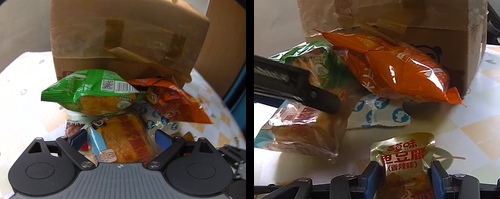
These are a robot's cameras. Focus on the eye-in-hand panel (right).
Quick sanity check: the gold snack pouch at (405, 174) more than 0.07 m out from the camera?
yes
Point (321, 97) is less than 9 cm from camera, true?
no
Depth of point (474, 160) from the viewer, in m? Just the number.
0.167
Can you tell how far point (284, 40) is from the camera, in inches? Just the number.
46.1
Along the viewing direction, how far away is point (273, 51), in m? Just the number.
1.167
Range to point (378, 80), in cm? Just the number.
18.7
